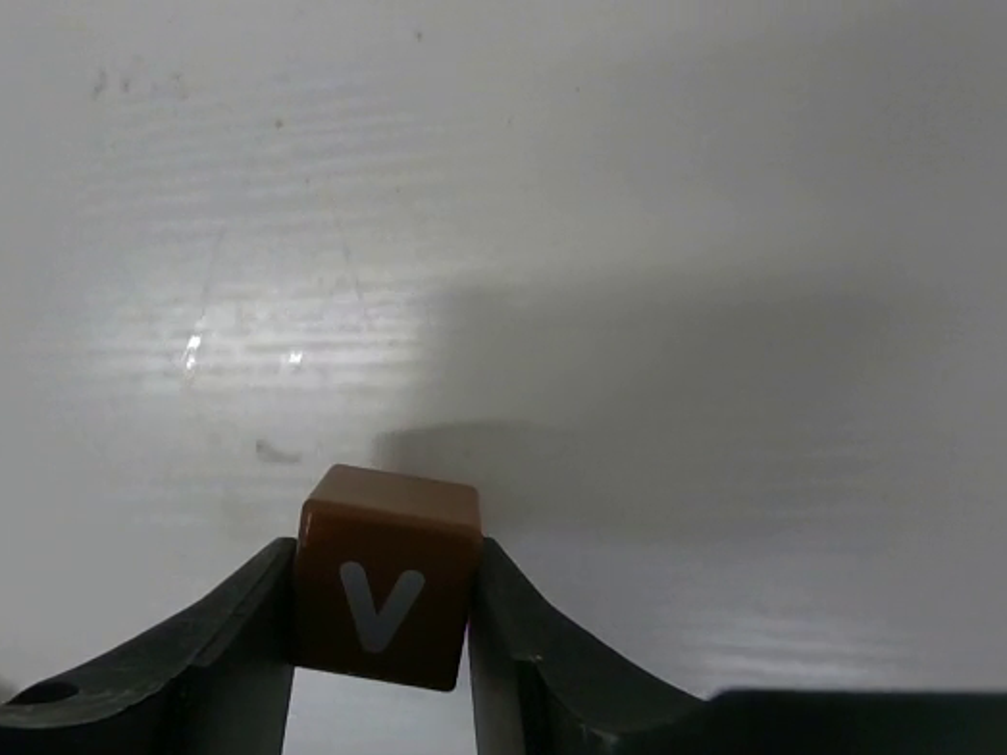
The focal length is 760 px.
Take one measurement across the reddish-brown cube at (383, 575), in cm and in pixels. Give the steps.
Actual size ≈ 3.8 cm
Opposite edges: (367, 676), (400, 477)
Size in the image = √((400 - 367)² + (676 - 477)²) = 202 px
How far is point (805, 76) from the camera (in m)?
0.13
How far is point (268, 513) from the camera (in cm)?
17.4
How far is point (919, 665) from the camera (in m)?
0.15
